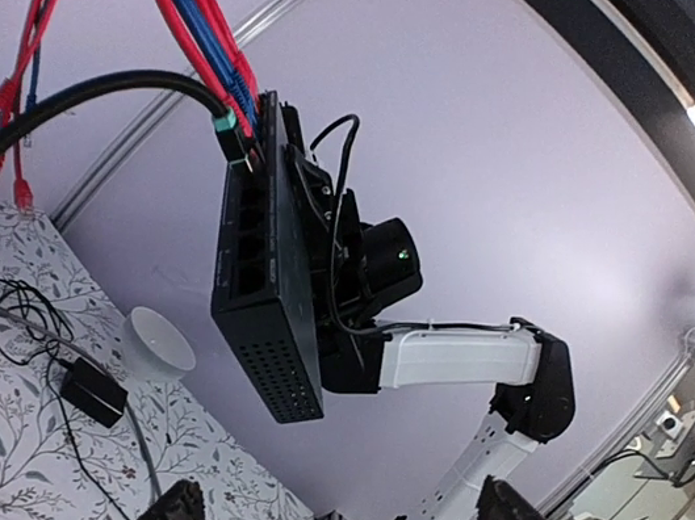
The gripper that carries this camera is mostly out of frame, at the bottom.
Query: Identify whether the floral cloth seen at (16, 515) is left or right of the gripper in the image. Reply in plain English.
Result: I'm going with left.
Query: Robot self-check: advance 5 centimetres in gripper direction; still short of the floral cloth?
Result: Yes.
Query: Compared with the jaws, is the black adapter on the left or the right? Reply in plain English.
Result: Easy: left.
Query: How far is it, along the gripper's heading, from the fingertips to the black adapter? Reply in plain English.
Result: Roughly 26.1 centimetres ahead of the tips.
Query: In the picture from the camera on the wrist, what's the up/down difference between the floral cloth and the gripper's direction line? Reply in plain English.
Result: A correction of 18.5 centimetres down.
